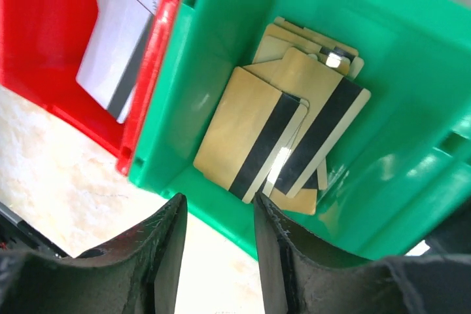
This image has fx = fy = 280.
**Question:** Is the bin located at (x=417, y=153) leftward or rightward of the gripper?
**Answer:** Right.

